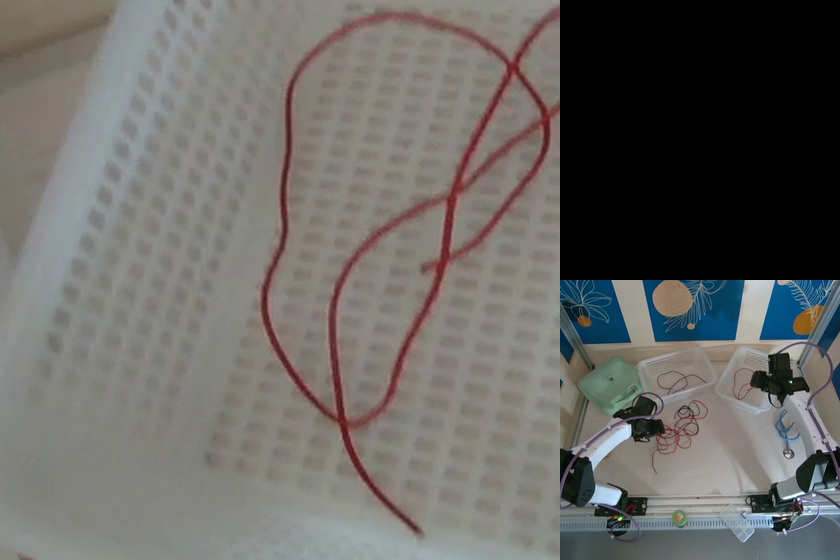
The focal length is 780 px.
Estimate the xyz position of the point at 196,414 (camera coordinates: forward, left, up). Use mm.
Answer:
(366, 38, -63)

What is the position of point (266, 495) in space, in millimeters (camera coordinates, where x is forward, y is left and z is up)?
(345, 6, -97)

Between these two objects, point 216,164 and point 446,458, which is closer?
point 446,458

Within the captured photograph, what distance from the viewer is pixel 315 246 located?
380mm

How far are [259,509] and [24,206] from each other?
22.3 centimetres

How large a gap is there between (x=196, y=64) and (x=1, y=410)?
0.17 metres

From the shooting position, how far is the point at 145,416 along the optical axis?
0.35 metres

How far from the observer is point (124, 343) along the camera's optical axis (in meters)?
0.34

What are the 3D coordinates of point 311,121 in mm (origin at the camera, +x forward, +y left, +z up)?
(406, -17, 80)

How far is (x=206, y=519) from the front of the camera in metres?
0.31

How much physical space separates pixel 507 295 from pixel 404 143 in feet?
0.31

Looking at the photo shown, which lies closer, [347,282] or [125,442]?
[125,442]

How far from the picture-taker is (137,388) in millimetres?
344

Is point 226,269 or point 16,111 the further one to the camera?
point 16,111

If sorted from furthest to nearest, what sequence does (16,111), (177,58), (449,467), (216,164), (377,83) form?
1. (16,111)
2. (377,83)
3. (216,164)
4. (177,58)
5. (449,467)

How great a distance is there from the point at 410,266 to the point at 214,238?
9.3 centimetres

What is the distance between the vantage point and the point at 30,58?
1.679 feet

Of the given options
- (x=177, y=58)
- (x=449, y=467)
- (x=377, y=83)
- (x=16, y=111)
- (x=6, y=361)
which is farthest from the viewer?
(x=16, y=111)

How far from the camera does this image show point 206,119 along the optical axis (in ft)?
1.21

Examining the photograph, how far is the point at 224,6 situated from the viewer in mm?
371

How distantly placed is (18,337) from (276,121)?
0.17 meters

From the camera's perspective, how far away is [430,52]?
39.7 centimetres

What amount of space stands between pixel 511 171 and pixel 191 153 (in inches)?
5.80
